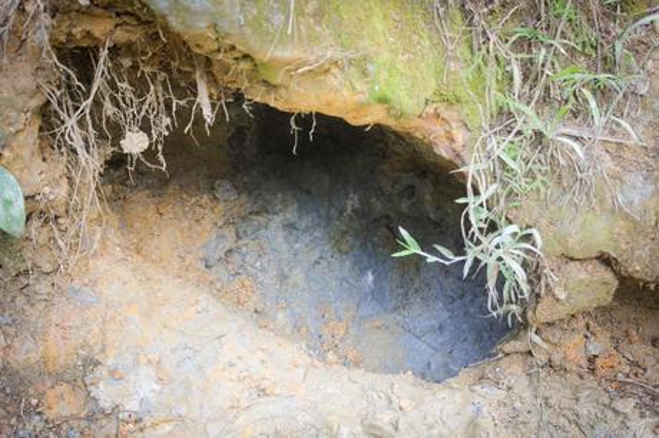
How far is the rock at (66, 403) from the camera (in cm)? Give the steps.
Endpoints: (41, 401), (86, 401)
Real size ≈ 4.5 cm
Size in the image = 86 - 41 = 45 px
Focal length ≈ 550 px
Depth = focal length × real size / size in the image = 550 × 4.5 / 45 = 55.0 cm
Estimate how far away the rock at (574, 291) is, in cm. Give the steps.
Endpoints: (530, 314), (617, 286)
Real size ≈ 10.4 cm
Size in the image = √((617 - 530)² + (314 - 286)²) = 91 px
Depth = focal length × real size / size in the image = 550 × 10.4 / 91 = 62.9 cm
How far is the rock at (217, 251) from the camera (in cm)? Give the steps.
Endpoints: (233, 232), (204, 265)
Real size ≈ 6.5 cm
Size in the image = √((233 - 204)² + (265 - 232)²) = 44 px
Depth = focal length × real size / size in the image = 550 × 6.5 / 44 = 81.2 cm
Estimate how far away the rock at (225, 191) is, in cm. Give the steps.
Endpoints: (212, 190), (237, 190)
Real size ≈ 3.7 cm
Size in the image = 237 - 212 = 25 px
Depth = focal length × real size / size in the image = 550 × 3.7 / 25 = 81.4 cm
